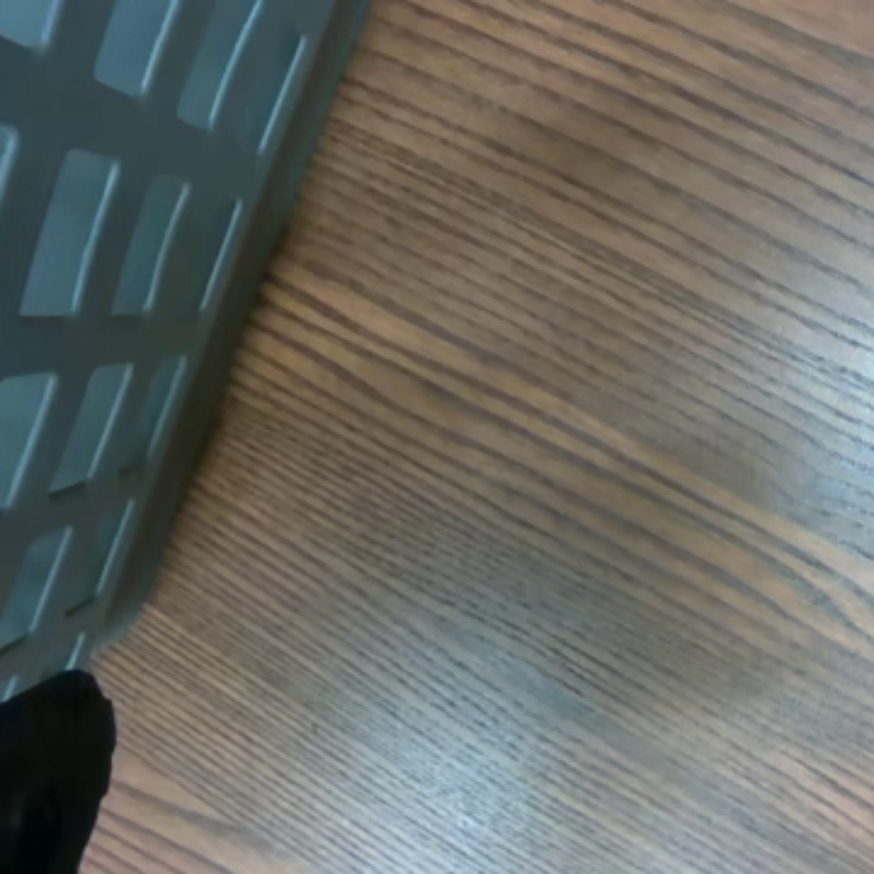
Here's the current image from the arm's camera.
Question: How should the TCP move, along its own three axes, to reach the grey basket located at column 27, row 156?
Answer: Go 0.067 m left, 0.060 m up and 0.042 m forward.

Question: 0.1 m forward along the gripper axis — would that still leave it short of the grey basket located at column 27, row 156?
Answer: No.

